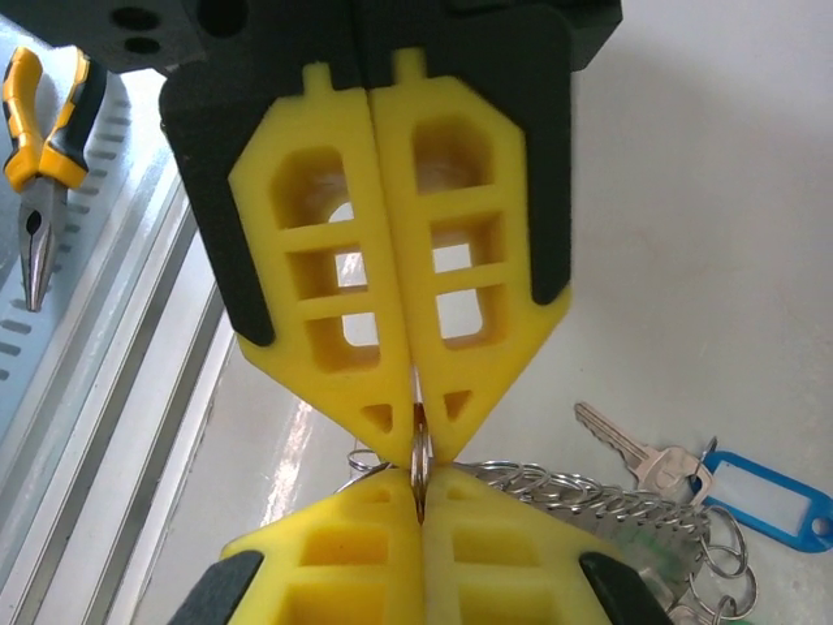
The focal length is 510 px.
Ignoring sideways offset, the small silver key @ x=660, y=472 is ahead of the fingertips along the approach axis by 7cm.
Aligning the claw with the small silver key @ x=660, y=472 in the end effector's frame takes 9cm right and 6cm down.
